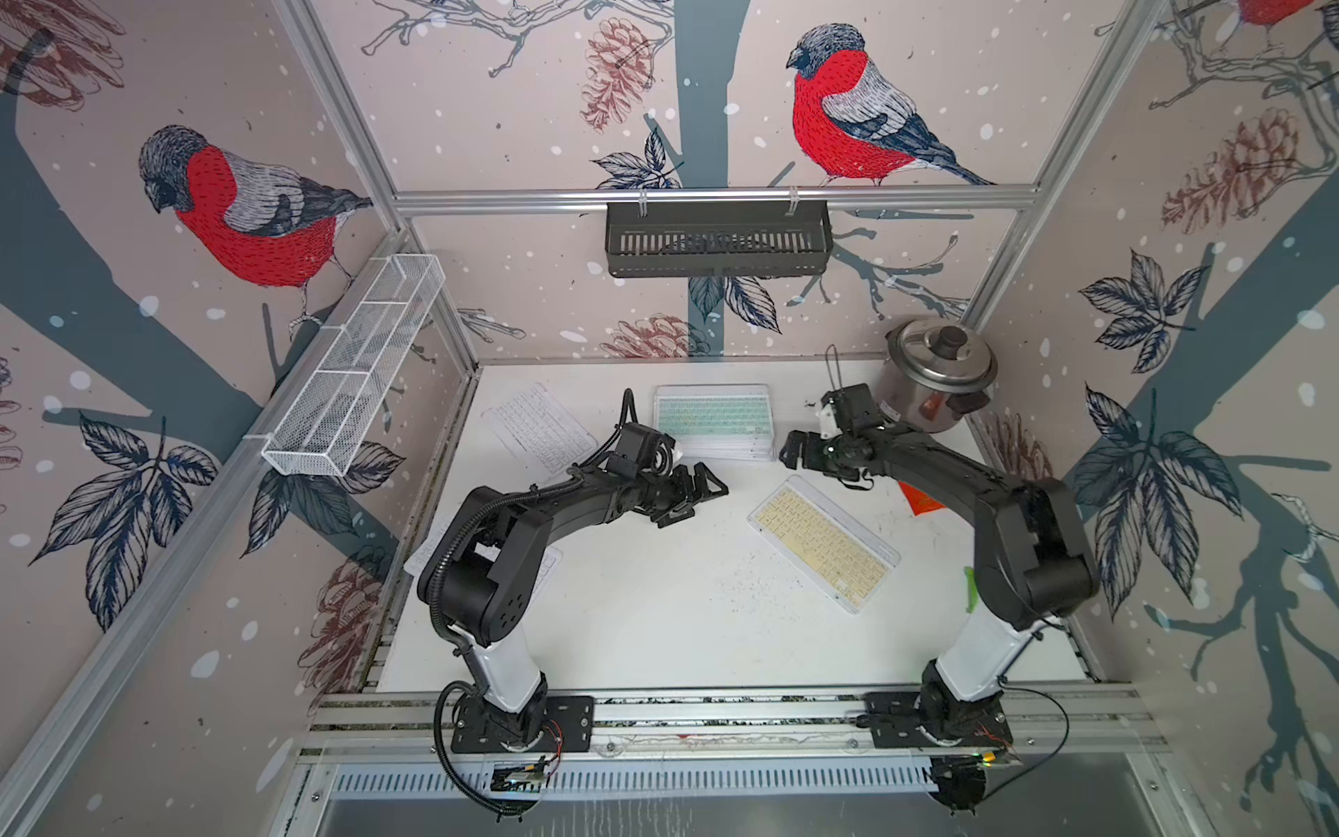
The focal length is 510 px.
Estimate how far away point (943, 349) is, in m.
0.98
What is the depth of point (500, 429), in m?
1.11
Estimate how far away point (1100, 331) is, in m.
0.79
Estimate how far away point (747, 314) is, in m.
1.20
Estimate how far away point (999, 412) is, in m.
1.09
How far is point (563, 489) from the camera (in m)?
0.59
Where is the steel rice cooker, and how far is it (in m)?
(938, 358), 0.966 m
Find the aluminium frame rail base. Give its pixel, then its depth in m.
(1110, 723), 0.761 m
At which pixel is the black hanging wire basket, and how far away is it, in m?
(689, 245), 1.067 m
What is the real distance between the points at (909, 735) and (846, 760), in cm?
9.8
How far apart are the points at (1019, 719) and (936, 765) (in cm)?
15.7
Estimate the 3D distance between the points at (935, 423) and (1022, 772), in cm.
59.8
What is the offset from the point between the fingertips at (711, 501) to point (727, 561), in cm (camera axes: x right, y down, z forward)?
2.8, 10.9, 0.6
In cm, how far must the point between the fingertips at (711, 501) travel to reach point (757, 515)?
11.7
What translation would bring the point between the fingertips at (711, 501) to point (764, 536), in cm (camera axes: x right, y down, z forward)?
10.1, 7.1, 3.8
